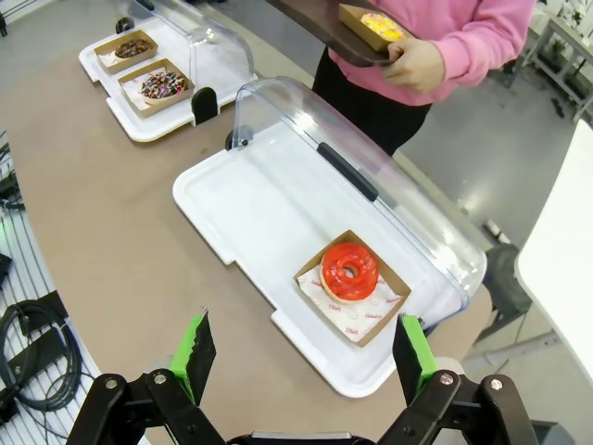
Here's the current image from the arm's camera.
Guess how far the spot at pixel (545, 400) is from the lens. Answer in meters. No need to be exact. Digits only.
1.32
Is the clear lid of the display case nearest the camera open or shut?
Open
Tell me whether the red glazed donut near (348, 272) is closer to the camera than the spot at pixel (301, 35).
yep
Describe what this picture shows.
A gripper with green-edged black fingers is over a brown table holding clear-lidded display trays of donuts in cardboard boxes, while a person in a pink top stands nearby holding a dark tray with another boxed treat.
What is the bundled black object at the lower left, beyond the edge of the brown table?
It is a coiled black cable.
